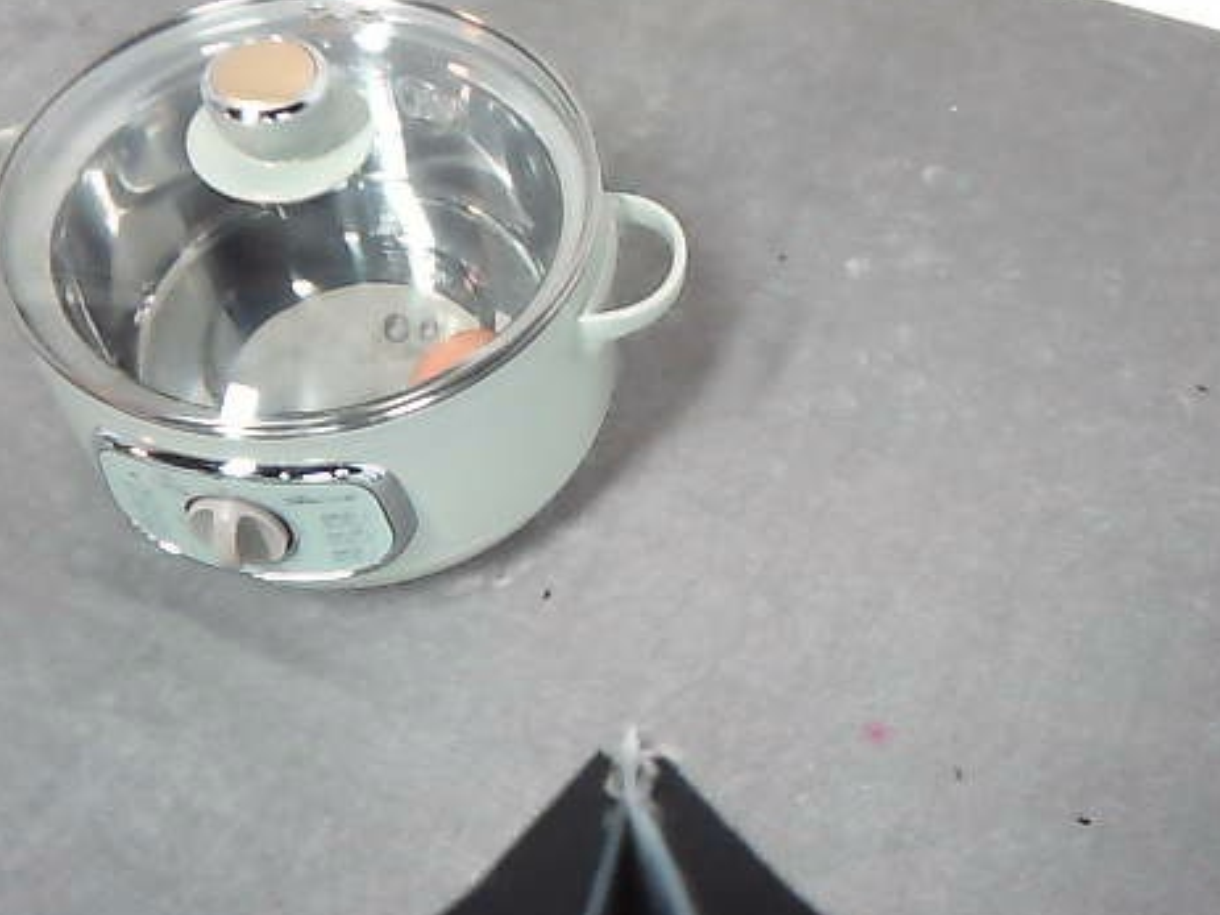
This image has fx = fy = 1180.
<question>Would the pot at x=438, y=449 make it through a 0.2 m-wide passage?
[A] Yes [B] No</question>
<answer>B</answer>
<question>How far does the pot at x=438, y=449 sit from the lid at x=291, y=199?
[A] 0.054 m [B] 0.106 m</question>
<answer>B</answer>
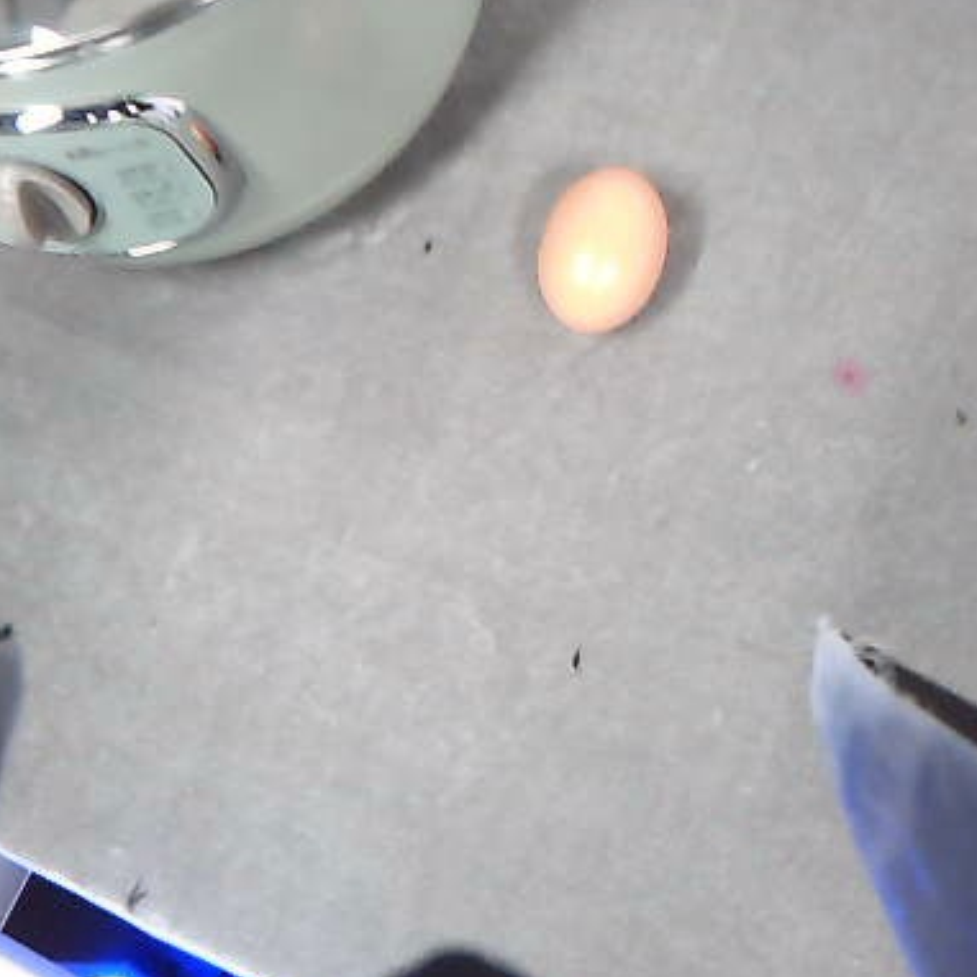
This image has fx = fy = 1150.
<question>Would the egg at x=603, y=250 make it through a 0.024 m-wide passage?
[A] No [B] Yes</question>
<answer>A</answer>
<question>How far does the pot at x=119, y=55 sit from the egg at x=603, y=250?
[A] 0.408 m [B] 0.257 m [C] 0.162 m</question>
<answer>C</answer>
